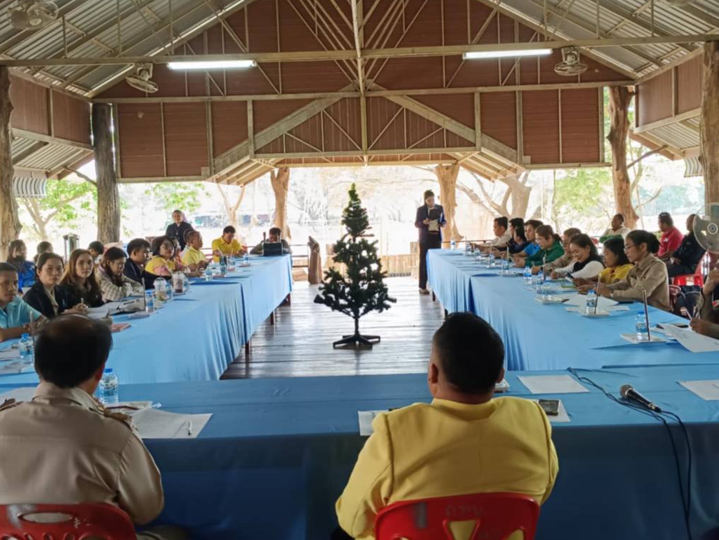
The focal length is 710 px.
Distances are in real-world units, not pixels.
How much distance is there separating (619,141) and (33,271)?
10.2 meters

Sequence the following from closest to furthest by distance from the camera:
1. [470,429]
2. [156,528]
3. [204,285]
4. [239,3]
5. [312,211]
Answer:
1. [470,429]
2. [156,528]
3. [204,285]
4. [239,3]
5. [312,211]

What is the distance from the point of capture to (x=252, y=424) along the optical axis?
7.85ft

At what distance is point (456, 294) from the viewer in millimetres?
8137

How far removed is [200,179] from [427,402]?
39.0 ft

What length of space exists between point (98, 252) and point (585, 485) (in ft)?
20.6

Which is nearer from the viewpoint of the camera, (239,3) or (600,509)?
(600,509)

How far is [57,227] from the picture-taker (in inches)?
1005

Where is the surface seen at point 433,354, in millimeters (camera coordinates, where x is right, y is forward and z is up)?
(184, 1809, -210)

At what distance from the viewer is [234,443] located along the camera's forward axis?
89.1 inches

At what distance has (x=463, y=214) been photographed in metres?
29.2

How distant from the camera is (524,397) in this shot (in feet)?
8.74

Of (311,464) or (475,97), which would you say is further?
(475,97)

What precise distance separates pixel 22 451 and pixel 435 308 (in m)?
8.55

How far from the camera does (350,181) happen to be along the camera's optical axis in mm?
30445

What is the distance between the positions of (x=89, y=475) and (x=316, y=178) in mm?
30399

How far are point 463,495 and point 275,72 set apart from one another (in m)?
12.6

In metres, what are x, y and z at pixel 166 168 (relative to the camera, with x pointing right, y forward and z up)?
(-3.75, 13.78, 1.99)

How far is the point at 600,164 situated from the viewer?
13.7 m

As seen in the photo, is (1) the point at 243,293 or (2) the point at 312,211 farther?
(2) the point at 312,211

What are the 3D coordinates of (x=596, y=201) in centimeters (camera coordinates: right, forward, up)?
(875, 2637, 256)

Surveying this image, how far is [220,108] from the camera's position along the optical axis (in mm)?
13574

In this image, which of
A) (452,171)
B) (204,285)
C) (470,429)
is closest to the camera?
(470,429)
